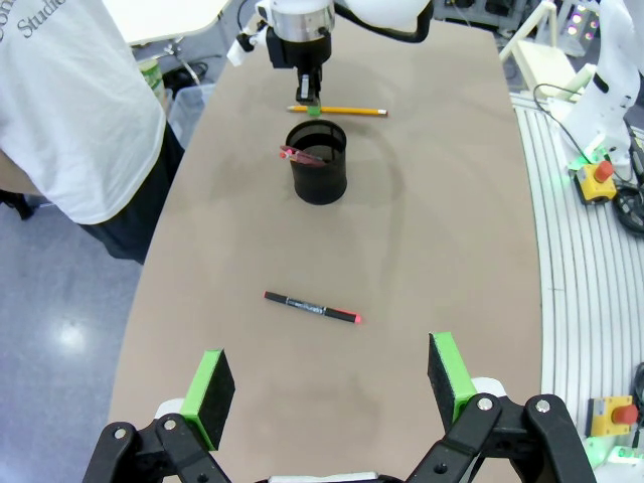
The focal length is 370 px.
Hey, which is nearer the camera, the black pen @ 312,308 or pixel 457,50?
Of the black pen @ 312,308 and pixel 457,50, nearest the camera position is the black pen @ 312,308.
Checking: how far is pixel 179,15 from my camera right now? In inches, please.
Pixel 179,15 lies at roughly 32.3 inches from the camera.
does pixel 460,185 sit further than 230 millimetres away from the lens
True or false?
True
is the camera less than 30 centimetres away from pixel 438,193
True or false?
False
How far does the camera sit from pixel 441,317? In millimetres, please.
Along the camera's viewing axis, pixel 441,317 is 473 millimetres out.
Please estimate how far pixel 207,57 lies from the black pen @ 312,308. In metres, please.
The direct distance between pixel 207,57 and the black pen @ 312,308 works out to 2.196 metres.
